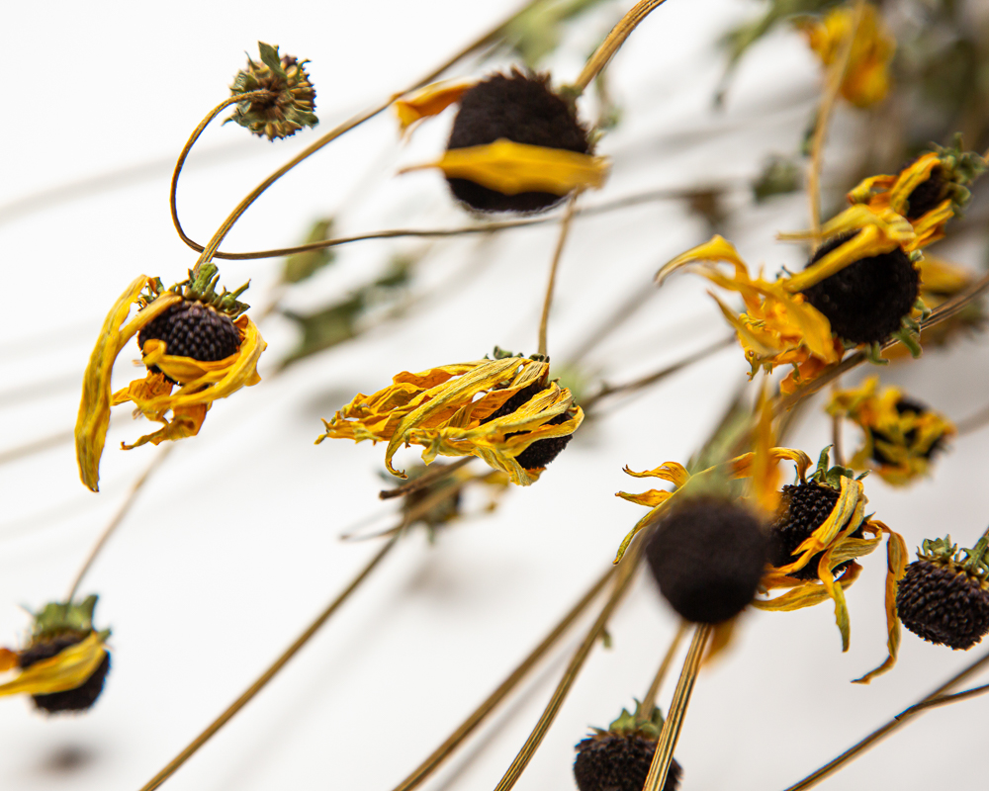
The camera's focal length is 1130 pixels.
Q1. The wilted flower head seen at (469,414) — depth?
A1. Approximately 12.4 centimetres.

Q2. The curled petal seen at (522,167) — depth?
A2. Approximately 10.1 centimetres.

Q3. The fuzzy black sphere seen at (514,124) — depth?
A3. Approximately 12.5 centimetres.

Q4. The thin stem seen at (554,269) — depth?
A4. Approximately 14.2 centimetres.

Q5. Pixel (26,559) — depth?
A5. Approximately 19.4 centimetres.

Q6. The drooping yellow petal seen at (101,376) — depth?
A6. Approximately 11.4 centimetres.

